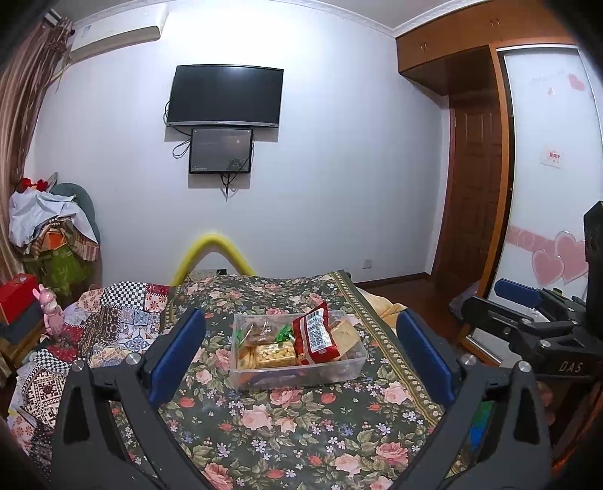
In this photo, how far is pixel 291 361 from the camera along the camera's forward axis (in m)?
0.368

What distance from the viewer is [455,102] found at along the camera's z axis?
162.1cm

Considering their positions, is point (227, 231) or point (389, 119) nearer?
point (227, 231)

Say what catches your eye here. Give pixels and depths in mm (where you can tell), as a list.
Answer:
- dark floral bedspread (301, 421): 299 mm
- clear plastic rectangular container (297, 362)
- glossy red packet (316, 333): 393 mm

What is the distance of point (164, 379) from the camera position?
0.067m

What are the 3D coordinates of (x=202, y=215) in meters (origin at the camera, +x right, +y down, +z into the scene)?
(-0.651, -0.187, 1.415)

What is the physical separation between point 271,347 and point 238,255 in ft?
4.066

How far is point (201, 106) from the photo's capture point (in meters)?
1.144

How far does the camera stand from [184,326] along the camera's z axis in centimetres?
9.3

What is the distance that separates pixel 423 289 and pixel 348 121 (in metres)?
1.710

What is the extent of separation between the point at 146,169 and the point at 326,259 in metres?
1.490

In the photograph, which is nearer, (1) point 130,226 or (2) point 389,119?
(1) point 130,226

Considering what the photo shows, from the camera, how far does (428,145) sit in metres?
1.848

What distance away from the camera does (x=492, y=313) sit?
0.318 feet

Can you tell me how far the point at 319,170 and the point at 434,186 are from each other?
1287mm

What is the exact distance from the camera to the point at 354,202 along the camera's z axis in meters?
1.758

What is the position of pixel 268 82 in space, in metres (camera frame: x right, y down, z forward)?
(-0.214, -1.047, 1.231)
